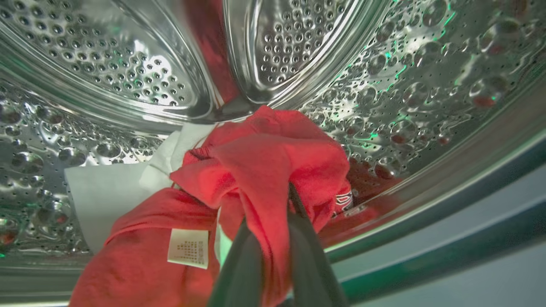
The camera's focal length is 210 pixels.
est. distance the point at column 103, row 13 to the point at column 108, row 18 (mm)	6
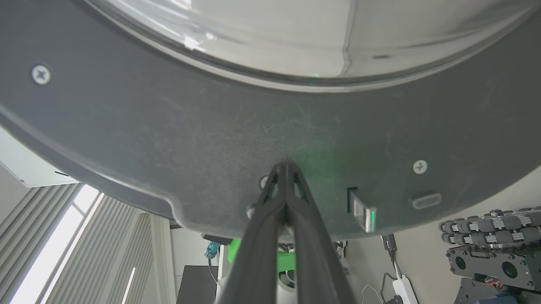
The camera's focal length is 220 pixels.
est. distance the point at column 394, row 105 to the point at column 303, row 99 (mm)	45
